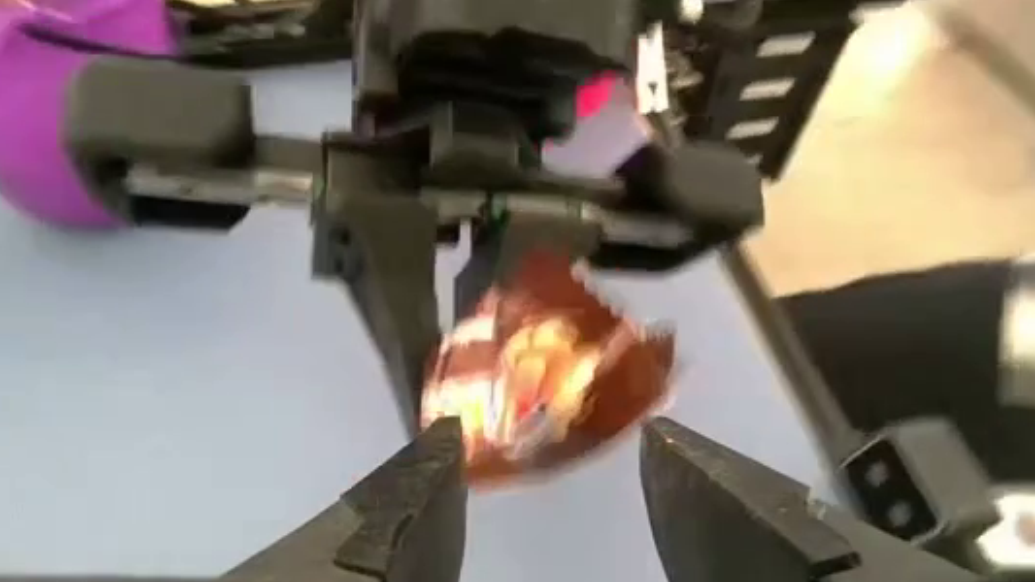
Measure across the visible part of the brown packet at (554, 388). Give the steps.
Real size ≈ 4.4 cm
Edges: (479, 305), (603, 443)
Apparent size = √((603 - 479)² + (443 - 305)²) = 186 px
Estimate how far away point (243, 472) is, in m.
0.295
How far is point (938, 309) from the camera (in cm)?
61.6
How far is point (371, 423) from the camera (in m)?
0.310
